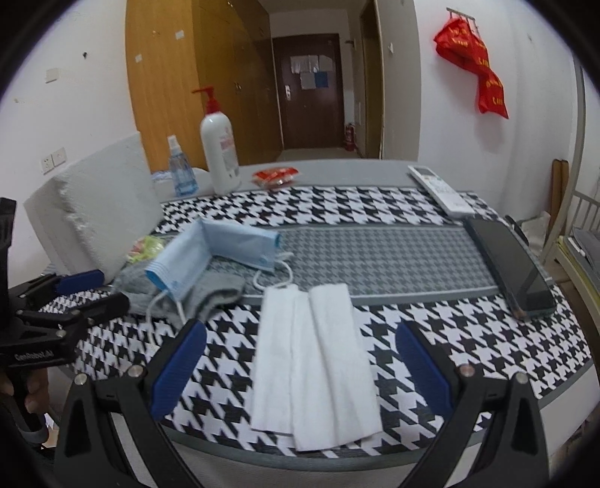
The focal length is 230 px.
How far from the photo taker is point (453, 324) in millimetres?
149

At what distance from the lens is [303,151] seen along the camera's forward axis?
3453 millimetres

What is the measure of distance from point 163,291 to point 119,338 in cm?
8.5

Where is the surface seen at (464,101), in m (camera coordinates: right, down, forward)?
(0.922, -0.868, 0.819)

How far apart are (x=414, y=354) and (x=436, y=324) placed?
9.2cm

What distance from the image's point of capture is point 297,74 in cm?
278.2

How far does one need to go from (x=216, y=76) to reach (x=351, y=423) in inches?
73.09

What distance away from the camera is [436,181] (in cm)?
32.1

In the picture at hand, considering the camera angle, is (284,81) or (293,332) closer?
(293,332)

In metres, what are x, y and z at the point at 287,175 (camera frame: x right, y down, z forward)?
(-0.022, -0.136, 0.376)

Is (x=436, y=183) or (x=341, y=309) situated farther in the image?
(x=436, y=183)

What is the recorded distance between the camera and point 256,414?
113 millimetres

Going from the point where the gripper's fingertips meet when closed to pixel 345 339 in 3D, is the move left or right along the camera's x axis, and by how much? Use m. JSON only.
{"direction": "right", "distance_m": 0.028}

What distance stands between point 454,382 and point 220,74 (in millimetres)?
1925

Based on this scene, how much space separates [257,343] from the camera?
0.506 feet

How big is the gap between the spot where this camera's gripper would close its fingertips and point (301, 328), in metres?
0.034

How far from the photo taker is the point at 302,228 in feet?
0.897

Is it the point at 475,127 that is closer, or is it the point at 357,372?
the point at 357,372

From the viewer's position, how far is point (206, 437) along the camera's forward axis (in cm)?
10.2

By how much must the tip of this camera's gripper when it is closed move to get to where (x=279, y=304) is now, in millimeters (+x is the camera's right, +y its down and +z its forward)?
(-18, 2, 50)

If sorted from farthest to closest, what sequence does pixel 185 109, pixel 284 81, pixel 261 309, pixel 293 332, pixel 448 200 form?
pixel 284 81
pixel 185 109
pixel 448 200
pixel 261 309
pixel 293 332

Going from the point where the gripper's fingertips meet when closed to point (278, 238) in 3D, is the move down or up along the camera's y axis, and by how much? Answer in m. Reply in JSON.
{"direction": "up", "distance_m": 0.052}

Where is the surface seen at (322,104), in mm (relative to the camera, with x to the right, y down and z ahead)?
(350, -2401, 3085)

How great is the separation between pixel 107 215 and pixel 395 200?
0.404m

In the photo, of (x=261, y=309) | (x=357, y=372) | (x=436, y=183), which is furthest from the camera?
(x=436, y=183)

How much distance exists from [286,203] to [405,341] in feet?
0.896

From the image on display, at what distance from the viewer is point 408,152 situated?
124.9 cm
